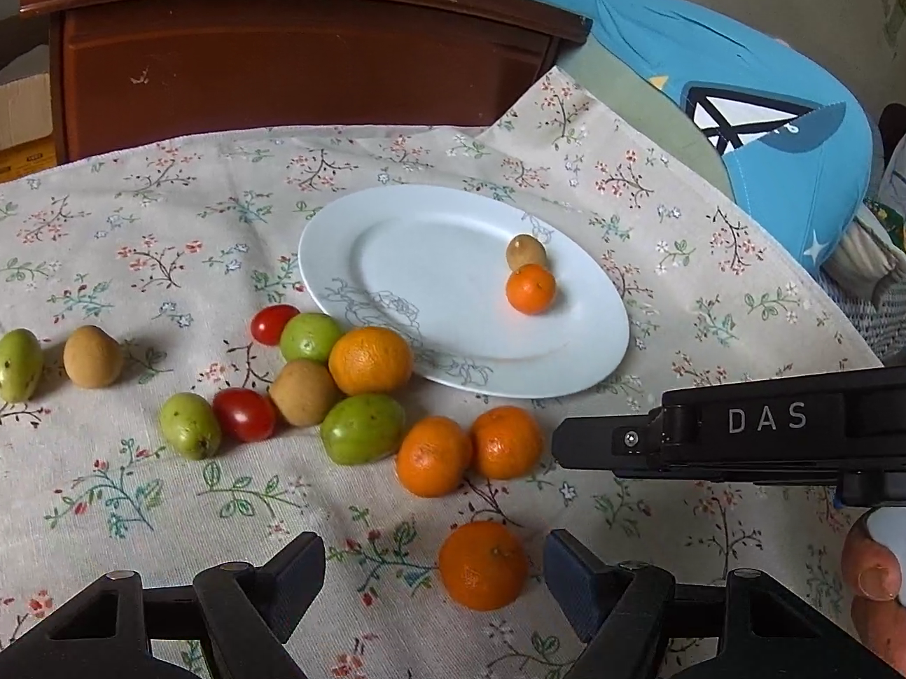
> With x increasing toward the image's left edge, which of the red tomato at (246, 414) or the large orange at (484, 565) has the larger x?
The red tomato
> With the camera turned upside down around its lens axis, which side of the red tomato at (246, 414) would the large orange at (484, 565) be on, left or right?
Left
